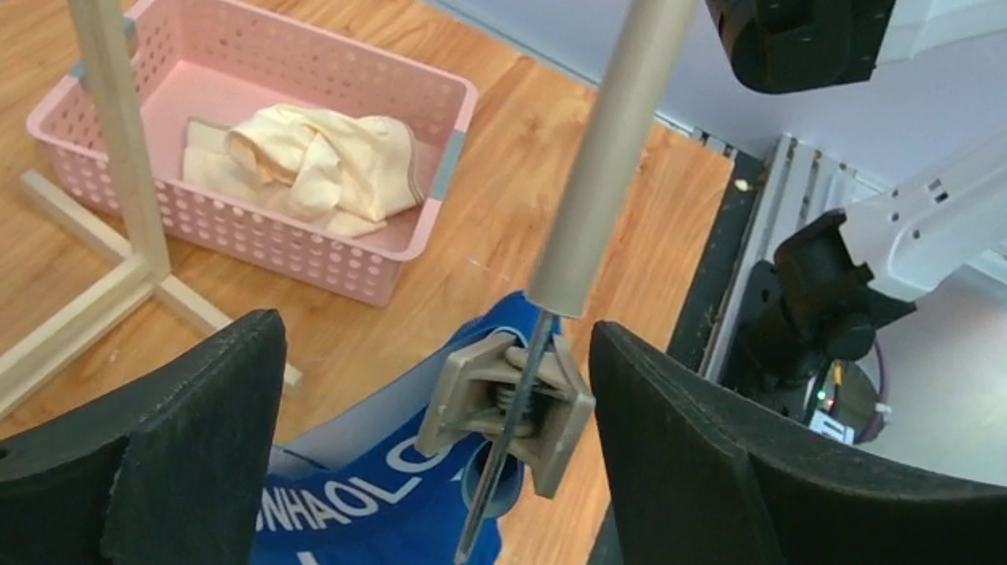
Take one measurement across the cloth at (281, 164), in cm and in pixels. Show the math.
Actual span ~ 19.9 cm
Edges: (184, 152), (417, 183)
Span in pixels = sqrt((417 - 184)**2 + (183 - 152)**2) = 235 px
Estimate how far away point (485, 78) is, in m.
0.744
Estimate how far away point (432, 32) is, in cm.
77.3
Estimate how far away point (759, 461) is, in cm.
7.4
